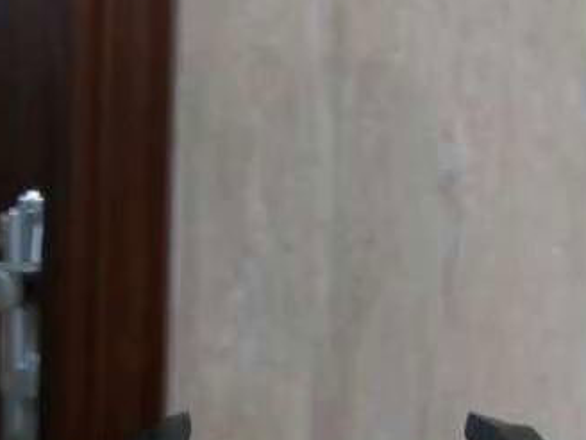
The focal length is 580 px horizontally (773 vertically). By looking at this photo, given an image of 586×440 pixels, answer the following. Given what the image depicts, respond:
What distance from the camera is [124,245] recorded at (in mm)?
291

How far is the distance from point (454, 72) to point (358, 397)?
0.144m

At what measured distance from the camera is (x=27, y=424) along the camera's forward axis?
39.3 centimetres

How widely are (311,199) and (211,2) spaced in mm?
97

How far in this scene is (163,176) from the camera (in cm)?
29.0

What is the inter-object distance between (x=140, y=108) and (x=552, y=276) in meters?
0.232

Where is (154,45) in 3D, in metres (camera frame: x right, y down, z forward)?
(-0.069, -0.066, 0.291)

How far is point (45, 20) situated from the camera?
41.0 cm

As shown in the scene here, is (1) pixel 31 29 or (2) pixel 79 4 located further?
(1) pixel 31 29

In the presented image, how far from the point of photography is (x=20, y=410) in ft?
1.285

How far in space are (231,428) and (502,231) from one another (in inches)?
6.70

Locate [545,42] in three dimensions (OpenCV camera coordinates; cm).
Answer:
(14.0, -7.4, 31.8)

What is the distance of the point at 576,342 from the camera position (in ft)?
1.043

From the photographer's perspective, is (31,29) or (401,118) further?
(31,29)

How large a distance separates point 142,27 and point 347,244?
0.447 feet

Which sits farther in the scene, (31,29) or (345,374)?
(31,29)

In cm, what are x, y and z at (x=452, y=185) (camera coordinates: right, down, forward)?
(8.8, -1.5, 31.7)

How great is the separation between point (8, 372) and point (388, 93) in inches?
11.34

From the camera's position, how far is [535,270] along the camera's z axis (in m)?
0.318

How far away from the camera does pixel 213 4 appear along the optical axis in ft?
1.039

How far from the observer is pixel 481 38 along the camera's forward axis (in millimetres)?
318
